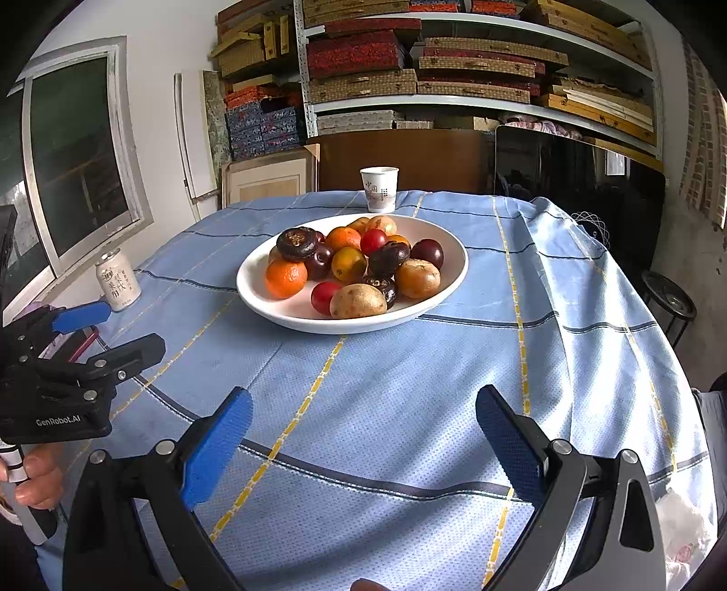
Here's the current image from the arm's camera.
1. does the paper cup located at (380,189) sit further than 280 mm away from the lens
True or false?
True
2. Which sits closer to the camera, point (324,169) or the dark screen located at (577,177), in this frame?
dark screen located at (577,177)
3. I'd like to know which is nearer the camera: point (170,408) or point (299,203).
point (170,408)
